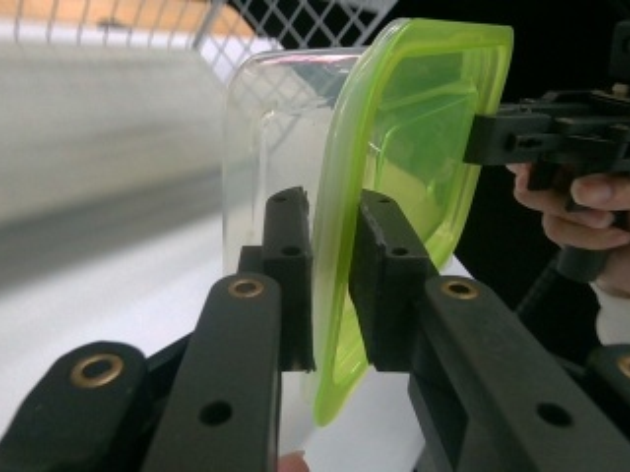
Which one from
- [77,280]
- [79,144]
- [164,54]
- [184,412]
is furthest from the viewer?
[164,54]

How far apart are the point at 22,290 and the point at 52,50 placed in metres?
0.214

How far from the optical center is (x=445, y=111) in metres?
0.194

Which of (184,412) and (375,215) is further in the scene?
(375,215)

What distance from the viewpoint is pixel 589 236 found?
245mm

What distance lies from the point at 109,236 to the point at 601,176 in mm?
301

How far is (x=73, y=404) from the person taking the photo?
0.052 meters

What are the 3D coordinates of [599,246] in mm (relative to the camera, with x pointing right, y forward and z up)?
(161, 247, -6)

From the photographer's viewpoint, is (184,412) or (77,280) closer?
(184,412)

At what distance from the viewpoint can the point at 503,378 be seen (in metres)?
0.058

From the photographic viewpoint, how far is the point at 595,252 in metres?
0.254

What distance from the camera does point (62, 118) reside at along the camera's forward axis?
312mm

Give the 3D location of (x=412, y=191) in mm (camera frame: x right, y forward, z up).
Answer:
(47, 210, 22)

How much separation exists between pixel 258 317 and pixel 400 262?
30 millimetres

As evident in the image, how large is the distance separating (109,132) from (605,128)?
12.83 inches

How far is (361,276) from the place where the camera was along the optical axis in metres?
0.096

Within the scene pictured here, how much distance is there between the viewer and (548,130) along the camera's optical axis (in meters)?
0.205

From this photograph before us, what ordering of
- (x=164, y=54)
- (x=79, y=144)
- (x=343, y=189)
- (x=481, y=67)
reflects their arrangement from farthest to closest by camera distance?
1. (x=164, y=54)
2. (x=79, y=144)
3. (x=481, y=67)
4. (x=343, y=189)

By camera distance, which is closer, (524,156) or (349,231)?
(349,231)

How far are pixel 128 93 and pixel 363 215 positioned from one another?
34.3 cm

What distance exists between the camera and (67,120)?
0.314 m

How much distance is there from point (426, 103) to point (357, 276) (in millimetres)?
118

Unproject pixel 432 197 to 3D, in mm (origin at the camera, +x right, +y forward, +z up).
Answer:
(59, 218, 19)
